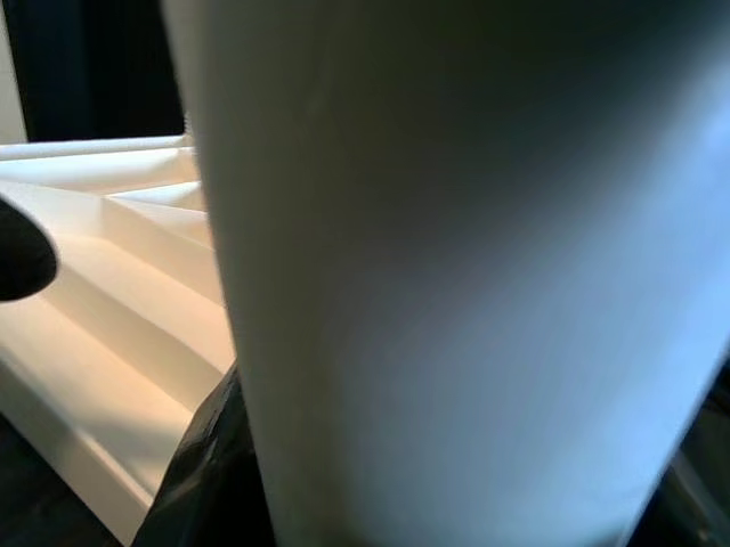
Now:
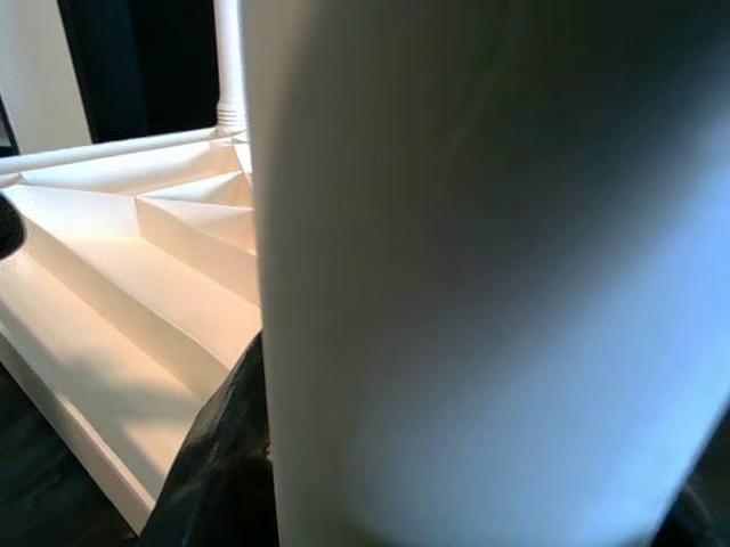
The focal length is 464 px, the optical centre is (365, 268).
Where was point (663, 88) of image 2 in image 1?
out of view
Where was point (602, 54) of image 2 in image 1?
out of view
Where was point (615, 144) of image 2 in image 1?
out of view
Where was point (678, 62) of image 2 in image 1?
out of view
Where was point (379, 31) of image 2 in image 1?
out of view
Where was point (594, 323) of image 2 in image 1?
out of view
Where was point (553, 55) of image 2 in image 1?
out of view
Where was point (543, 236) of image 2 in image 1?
out of view
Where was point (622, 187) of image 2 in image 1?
out of view
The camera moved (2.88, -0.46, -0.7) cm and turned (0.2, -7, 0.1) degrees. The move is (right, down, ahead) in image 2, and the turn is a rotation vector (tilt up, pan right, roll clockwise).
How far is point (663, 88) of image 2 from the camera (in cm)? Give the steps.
Same point in image 1: out of view, so can't triangulate
Depth: about 4.5 cm
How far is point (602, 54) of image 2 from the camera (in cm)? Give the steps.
Same point in image 1: out of view, so can't triangulate
Depth: about 4.4 cm
